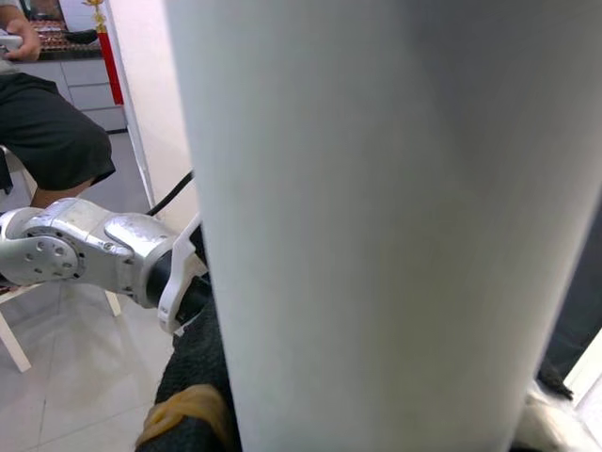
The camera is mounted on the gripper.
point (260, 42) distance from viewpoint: 0.043 m
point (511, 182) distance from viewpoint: 0.044 m
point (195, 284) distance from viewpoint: 0.209 m
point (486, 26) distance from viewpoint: 0.039 m
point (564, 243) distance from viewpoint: 0.051 m
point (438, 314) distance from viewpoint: 0.049 m
